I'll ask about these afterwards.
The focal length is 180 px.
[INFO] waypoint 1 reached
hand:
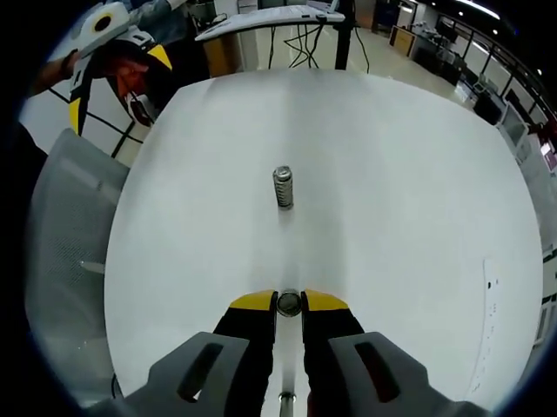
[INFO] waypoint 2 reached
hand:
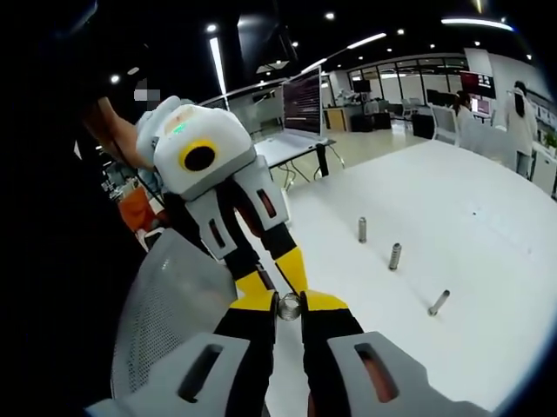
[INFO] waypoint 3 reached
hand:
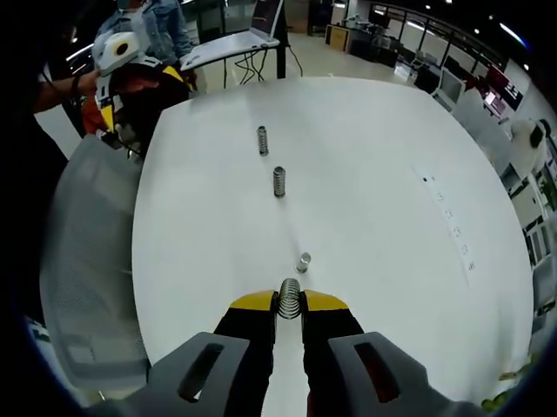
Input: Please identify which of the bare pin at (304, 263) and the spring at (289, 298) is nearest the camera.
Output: That would be the spring.
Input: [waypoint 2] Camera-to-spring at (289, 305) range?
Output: Its depth is about 113 millimetres.
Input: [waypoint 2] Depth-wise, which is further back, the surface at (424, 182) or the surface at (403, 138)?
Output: The surface at (403, 138) lies farther out.
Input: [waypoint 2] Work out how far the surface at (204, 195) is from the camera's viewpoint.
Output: The depth is 149 millimetres.
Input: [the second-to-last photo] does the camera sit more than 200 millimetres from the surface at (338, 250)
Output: yes
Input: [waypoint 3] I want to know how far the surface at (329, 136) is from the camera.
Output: Somewhere near 345 millimetres.
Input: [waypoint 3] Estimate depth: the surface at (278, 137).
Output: Approximately 340 millimetres.
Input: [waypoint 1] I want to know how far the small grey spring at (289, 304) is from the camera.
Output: I'd estimate 106 millimetres.
